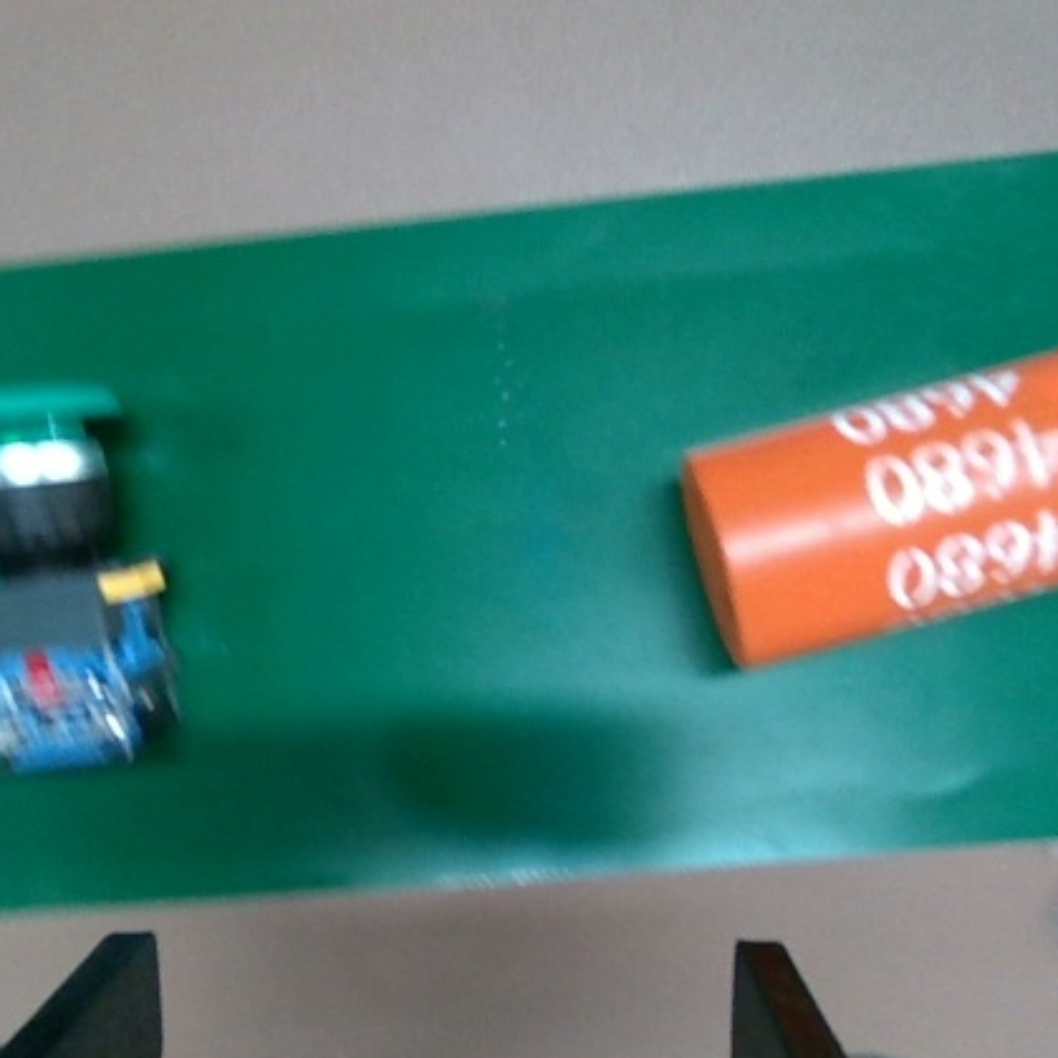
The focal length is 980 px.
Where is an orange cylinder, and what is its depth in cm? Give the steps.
Location: (922, 506)
Edge pixels: (902, 396), (959, 613)
Size in the image = sqrt((959 - 902)^2 + (613 - 396)^2) = 224 px
Real size: about 4.4 cm
Depth = focal length * real size / size in the image = 980 * 4.4 / 224 = 19.2 cm
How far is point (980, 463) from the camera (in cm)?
17.9
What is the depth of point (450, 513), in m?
0.213
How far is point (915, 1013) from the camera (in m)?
0.293
